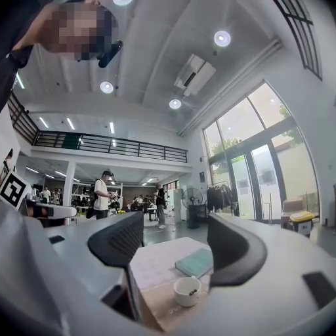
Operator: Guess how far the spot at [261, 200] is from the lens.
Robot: 213.9 cm
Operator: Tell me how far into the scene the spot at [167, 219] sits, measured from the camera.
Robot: 492.3 cm
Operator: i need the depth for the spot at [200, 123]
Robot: 455.1 cm
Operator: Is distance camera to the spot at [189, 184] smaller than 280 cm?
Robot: nope
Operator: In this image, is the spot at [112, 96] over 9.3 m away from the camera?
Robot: nope
